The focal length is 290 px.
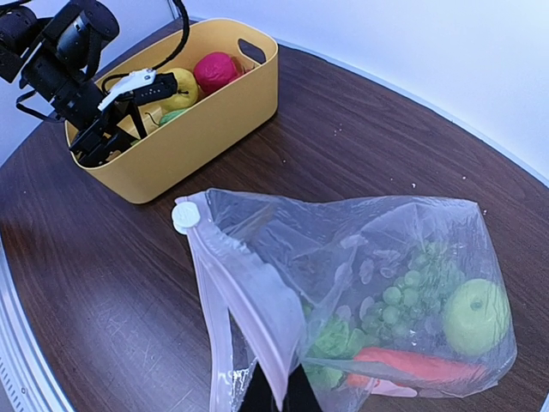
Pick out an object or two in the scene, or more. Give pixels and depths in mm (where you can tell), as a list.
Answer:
- table (103, 283): 341 mm
- white slider (184, 215): 147 mm
- yellow fruit (180, 85)
- red fruit (214, 69): 431 mm
- zipper (232, 292)

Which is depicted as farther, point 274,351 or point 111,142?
point 111,142

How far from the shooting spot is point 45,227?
1.306 feet

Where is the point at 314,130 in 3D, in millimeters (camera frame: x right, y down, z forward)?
(53, -110, 426)

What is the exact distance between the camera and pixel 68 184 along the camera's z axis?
0.438 m

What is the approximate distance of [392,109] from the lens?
1.432ft

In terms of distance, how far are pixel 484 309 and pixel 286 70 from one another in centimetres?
49.8

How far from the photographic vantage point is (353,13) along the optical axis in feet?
1.376

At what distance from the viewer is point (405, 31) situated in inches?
15.03

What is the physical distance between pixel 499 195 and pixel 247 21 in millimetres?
636

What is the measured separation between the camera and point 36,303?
13.05 inches

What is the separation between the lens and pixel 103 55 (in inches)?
24.44

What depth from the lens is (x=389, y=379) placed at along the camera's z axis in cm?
25.2

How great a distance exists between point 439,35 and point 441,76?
0.238ft

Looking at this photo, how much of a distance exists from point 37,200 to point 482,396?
0.771 metres

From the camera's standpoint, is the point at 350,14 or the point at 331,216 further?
the point at 350,14

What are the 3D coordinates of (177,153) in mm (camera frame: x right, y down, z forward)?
(-127, -64, 349)

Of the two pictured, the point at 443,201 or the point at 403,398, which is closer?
the point at 403,398
